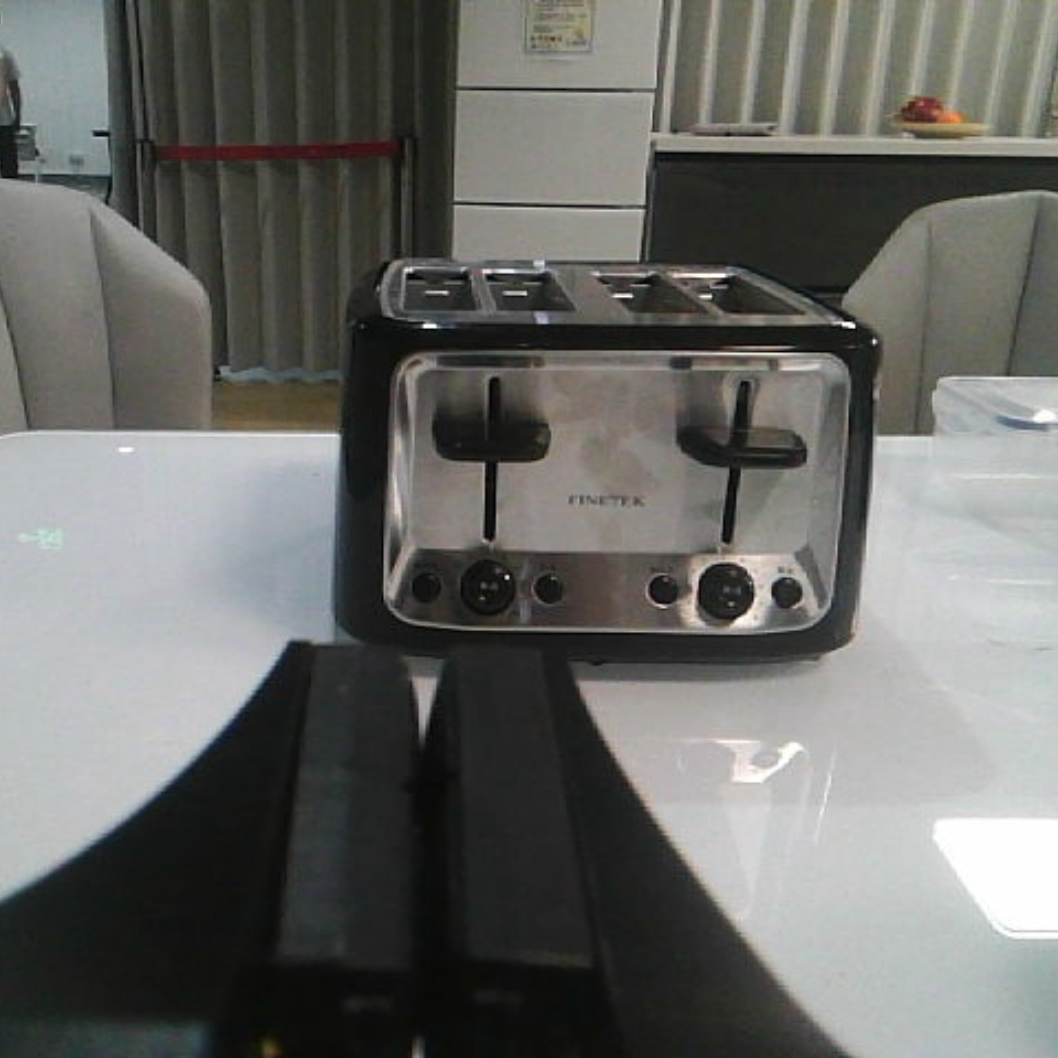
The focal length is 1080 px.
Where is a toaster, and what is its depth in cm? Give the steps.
Pixel: (609, 461)
Opposite edges: (343, 447), (869, 473)
Apparent size = sqrt((869 - 343)^2 + (473 - 447)^2) = 527 px
Physical size ≈ 24.5 cm
Distance from the camera = focal length * physical size / apparent size = 1080 * 24.5 / 527 = 50.2 cm
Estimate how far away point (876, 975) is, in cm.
35.3
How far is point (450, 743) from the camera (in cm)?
9.6
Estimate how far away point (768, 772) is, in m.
0.458
